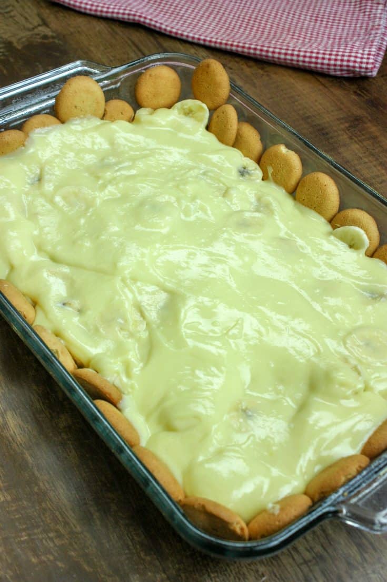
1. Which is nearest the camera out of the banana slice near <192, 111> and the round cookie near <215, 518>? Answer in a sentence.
That would be the round cookie.
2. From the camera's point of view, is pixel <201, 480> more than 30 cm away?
Yes
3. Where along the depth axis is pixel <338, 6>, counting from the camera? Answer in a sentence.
The camera is 105.7 cm from pixel <338, 6>.
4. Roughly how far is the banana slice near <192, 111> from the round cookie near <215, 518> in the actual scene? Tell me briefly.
Somewhere around 36.6 cm.
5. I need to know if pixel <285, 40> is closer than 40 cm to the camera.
No
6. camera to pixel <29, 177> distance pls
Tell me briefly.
Around 77.2 cm.
